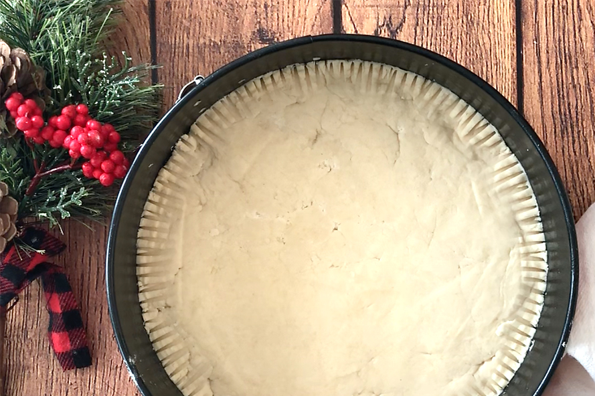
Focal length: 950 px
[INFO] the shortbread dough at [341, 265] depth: 54 centimeters
